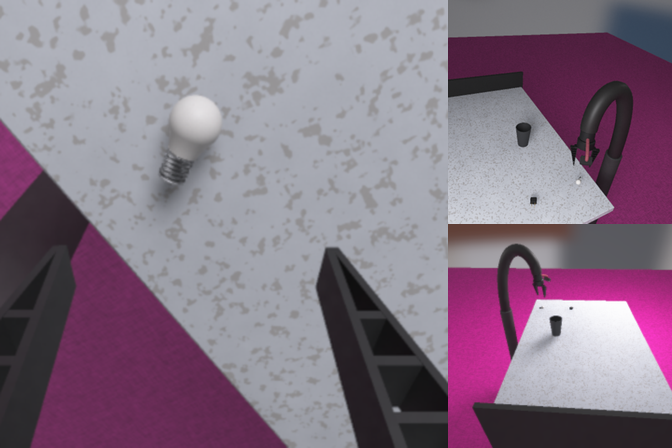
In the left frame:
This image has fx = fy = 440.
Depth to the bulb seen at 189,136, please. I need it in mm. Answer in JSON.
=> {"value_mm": 187}
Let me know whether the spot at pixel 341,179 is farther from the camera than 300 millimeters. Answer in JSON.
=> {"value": false}
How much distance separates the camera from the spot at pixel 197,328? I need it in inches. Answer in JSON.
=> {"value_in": 10.7}
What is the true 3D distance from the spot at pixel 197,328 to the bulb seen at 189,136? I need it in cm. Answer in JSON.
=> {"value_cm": 13.2}
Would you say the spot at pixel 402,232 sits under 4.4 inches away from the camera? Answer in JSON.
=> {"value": false}
